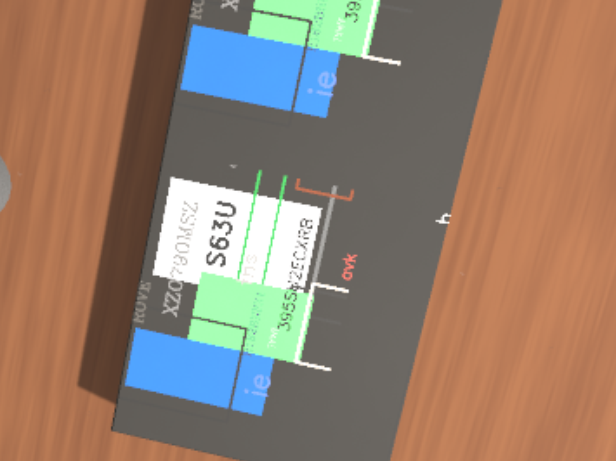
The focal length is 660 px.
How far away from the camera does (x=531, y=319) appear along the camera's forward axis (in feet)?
0.882

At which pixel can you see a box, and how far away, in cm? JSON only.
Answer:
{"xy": [308, 184], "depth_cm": 23.6}

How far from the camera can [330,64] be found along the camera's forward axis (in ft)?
0.758

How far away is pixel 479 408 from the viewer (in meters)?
0.273

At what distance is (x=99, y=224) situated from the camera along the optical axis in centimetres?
25.6

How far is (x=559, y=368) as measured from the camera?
10.70 inches

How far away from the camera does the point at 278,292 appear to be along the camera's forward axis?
9.47 inches

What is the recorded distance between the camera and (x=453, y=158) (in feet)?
0.778

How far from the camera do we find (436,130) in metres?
0.236
